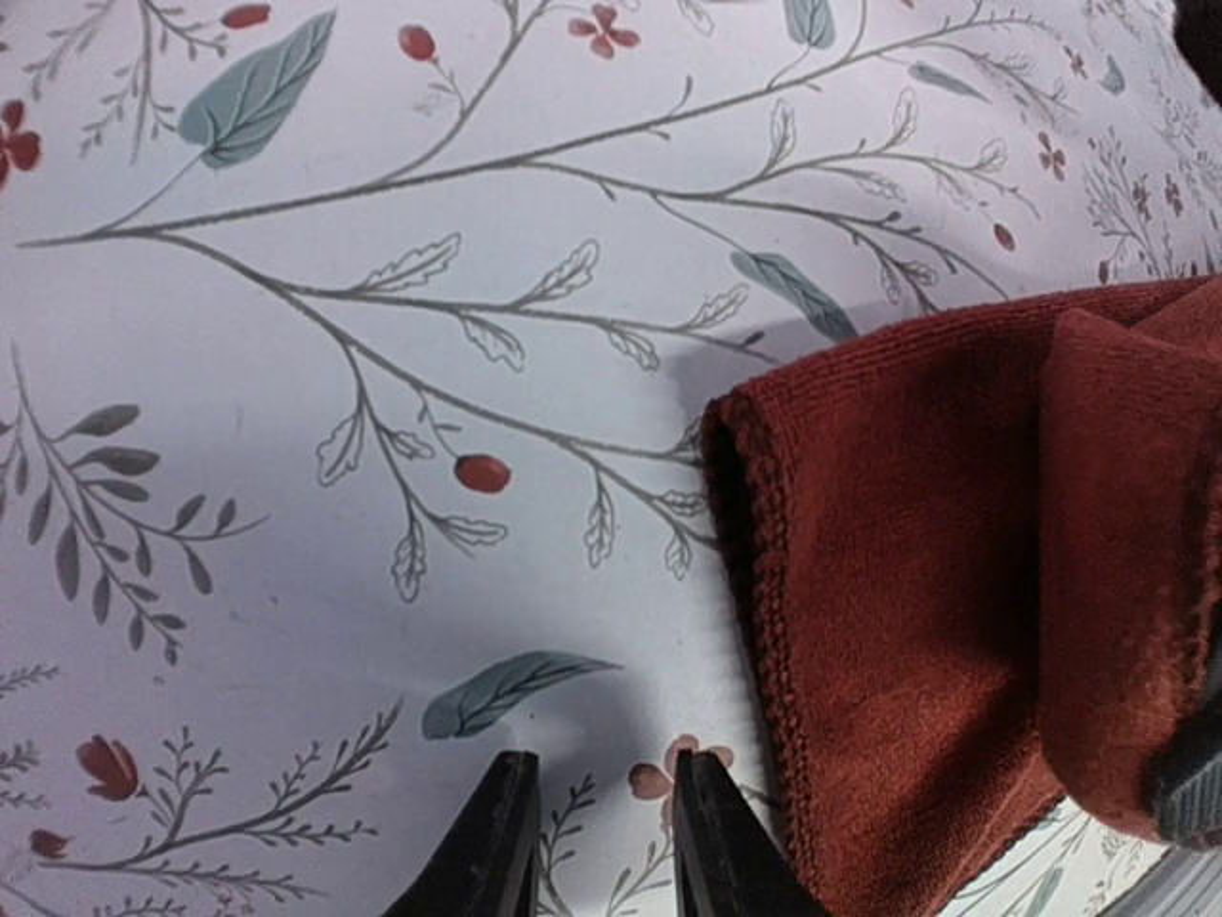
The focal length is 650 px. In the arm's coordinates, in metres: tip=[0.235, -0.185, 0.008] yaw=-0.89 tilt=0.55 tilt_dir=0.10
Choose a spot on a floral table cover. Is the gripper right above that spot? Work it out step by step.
Floral table cover: at (384, 291)
Where the gripper would land: (596, 763)
Offset right in the image: about -0.032 m
Offset up in the image: about 0.075 m
Image right, in the arm's axes = (cos(yaw), sin(yaw)) = (cos(-0.89), sin(-0.89)) = (0.629, -0.777)
Image up, in the arm's axes = (-sin(yaw), cos(yaw)) = (0.777, 0.629)
Move = offset right * image right + offset up * image up = -0.032 * (0.629, -0.777) + 0.075 * (0.777, 0.629) = (0.038, 0.072) m
New position = tip + move = (0.235, -0.185) + (0.038, 0.072) = (0.273, -0.113) m
Length of the move = sqrt(0.038^2 + 0.072^2) = 0.081 m
Lined up (within 0.02 m)? 0.081 >= 0.02, so no
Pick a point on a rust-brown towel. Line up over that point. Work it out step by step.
Rust-brown towel: at (965, 514)
Where the gripper would land: (596, 763)
Offset right in the image: about 0.073 m
Offset up in the image: about 0.038 m
Image right, in the arm's axes = (cos(yaw), sin(yaw)) = (cos(-0.89), sin(-0.89)) = (0.629, -0.777)
Image up, in the arm's axes = (-sin(yaw), cos(yaw)) = (0.777, 0.629)
Move = offset right * image right + offset up * image up = 0.073 * (0.629, -0.777) + 0.038 * (0.777, 0.629) = (0.075, -0.033) m
New position = tip + move = (0.235, -0.185) + (0.075, -0.033) = (0.310, -0.218) m
Length of the move = sqrt(0.075^2 + (-0.033)^2) = 0.082 m
Lined up to begin with (within 0.02 m)? 0.082 >= 0.02, so no
